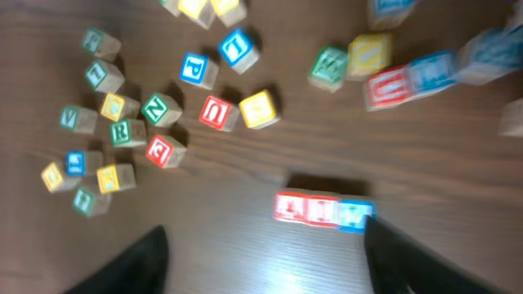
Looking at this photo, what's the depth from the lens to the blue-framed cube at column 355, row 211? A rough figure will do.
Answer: 25 cm.
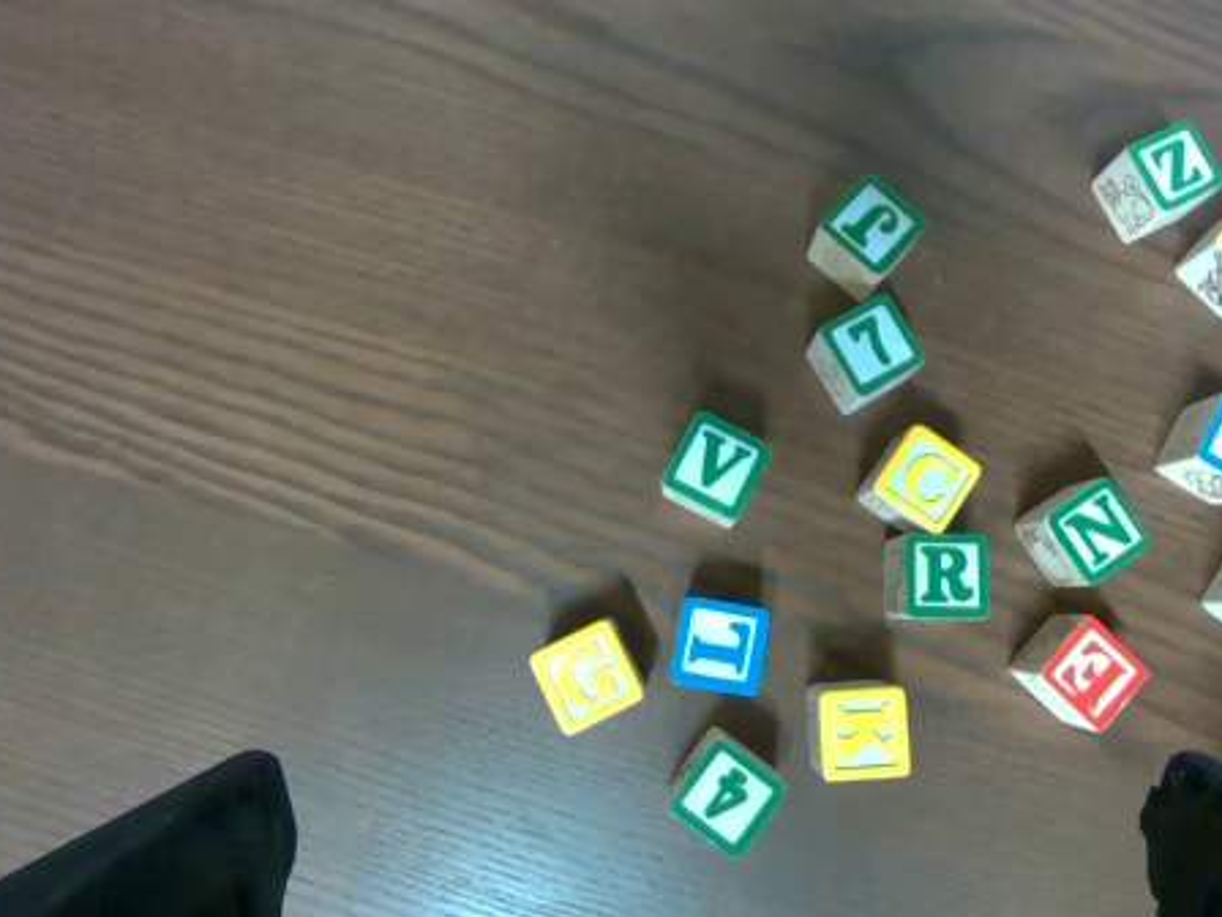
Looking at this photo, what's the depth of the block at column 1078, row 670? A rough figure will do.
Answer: 31 cm.
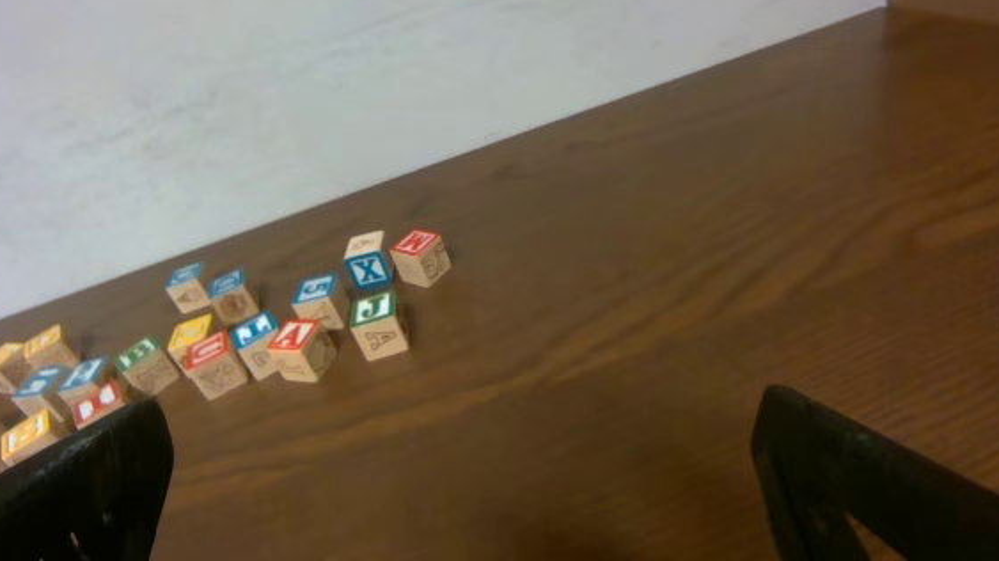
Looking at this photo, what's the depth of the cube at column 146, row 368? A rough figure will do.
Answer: 41 cm.
